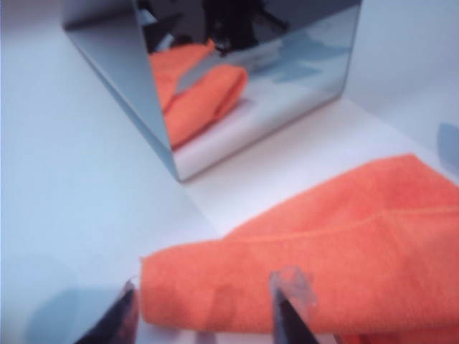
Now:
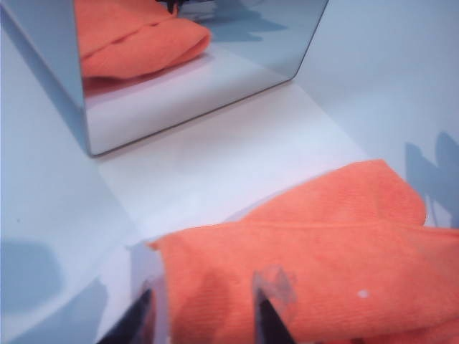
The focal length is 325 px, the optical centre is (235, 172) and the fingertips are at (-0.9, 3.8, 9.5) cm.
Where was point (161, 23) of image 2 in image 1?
[202, 80]
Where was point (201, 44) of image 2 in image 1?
[238, 84]
